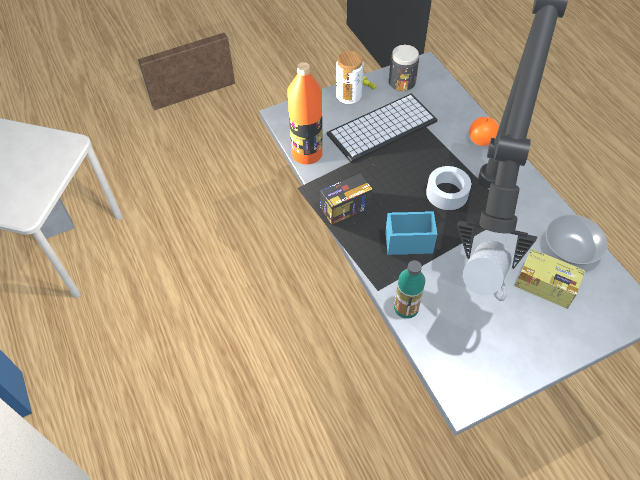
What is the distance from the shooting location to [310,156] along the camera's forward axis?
1789mm

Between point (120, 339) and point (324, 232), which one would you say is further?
point (324, 232)

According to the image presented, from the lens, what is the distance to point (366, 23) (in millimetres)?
3155

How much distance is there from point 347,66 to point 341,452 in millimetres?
1226

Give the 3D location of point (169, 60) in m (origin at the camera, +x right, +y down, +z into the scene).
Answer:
(-0.665, -0.793, 2.864)

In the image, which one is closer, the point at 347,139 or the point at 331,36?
the point at 347,139

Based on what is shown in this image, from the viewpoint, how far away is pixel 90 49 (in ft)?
10.813

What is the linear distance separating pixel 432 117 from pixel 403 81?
0.149 m

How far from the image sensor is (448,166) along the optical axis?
1741mm

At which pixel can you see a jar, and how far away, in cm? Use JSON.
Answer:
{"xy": [349, 77], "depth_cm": 185.7}

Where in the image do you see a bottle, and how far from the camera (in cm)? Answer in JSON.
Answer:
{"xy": [409, 291], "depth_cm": 143.4}

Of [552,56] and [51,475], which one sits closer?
[51,475]

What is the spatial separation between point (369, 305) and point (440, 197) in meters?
0.844

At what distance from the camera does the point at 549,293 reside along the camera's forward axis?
1.536m

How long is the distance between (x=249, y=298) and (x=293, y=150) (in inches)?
33.03

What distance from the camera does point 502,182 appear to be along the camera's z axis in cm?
124.8

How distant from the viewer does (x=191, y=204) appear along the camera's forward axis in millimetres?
2723

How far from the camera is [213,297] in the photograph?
246.8cm

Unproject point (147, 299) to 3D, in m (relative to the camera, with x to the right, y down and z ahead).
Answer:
(-0.656, 0.226, 2.466)
